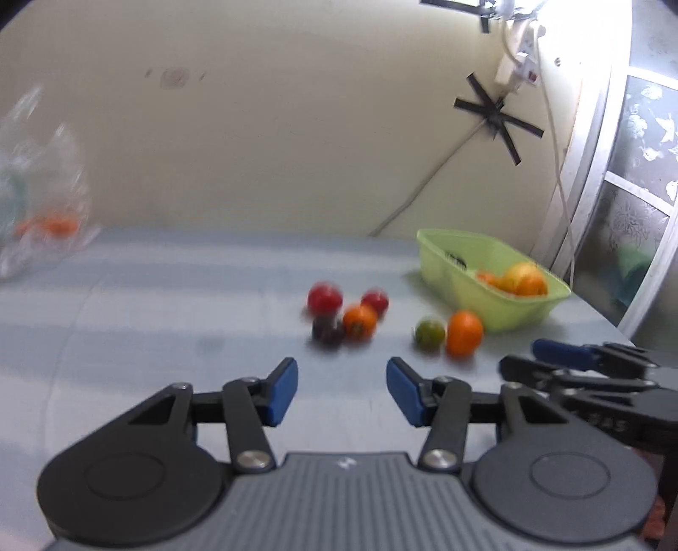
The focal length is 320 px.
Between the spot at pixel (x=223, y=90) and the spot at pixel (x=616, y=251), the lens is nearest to the spot at pixel (x=223, y=90).
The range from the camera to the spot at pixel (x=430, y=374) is 23.3 cm.
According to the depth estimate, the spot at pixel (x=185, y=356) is 19.7 cm from the camera.
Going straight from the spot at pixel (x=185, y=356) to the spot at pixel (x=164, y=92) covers 33.5 cm.
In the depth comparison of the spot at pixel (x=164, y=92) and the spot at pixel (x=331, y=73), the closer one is the spot at pixel (x=164, y=92).
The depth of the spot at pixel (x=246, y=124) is 35.5 cm.
